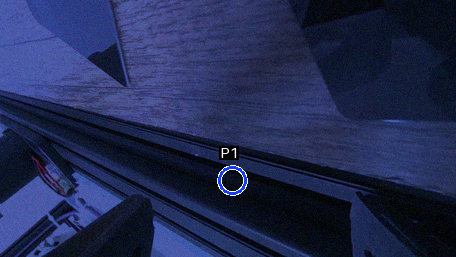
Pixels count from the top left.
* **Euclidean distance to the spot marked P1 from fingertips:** 0.056 m
